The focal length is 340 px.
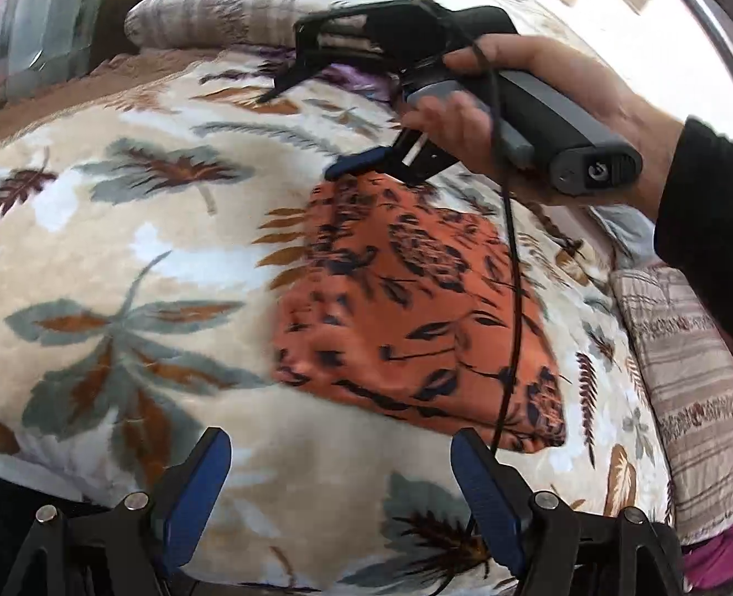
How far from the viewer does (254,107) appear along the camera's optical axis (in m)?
0.426

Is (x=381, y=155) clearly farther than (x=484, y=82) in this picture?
Yes

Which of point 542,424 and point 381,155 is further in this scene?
point 381,155

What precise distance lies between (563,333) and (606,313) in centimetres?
34.8

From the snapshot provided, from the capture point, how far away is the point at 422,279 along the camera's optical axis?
0.758ft

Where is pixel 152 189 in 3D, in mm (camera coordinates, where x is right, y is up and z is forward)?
(-165, 92, 221)

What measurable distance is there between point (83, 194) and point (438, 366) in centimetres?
28.3

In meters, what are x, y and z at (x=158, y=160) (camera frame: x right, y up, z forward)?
(-0.183, 0.132, 0.249)

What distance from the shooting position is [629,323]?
690mm

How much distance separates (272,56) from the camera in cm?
54.2

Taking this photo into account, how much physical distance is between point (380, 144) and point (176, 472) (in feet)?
1.900

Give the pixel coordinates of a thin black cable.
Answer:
(514, 270)

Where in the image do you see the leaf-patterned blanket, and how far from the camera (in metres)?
(118, 249), 0.177 metres

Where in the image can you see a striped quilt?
[694,381]

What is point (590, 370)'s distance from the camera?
0.448 meters

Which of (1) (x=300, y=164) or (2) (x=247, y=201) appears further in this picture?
(1) (x=300, y=164)

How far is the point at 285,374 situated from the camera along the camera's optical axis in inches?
7.07

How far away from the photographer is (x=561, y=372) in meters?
0.384

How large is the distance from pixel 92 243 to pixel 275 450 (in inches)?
7.11

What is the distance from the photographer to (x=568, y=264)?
2.343 ft

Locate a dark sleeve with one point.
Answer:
(721, 205)
